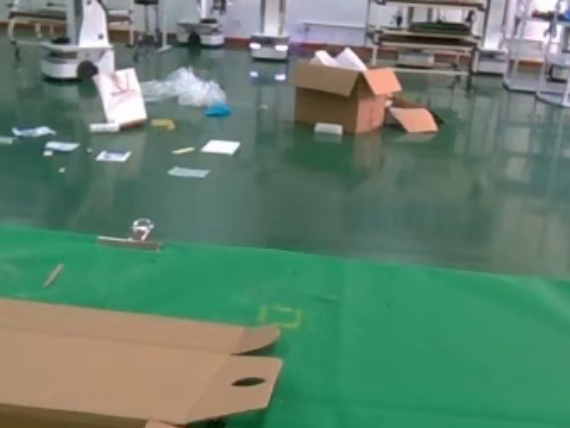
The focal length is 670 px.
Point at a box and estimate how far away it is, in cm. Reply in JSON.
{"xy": [340, 97], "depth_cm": 399.9}
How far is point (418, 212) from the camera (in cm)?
304.0
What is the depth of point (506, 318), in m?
0.644
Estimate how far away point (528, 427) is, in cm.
49.4
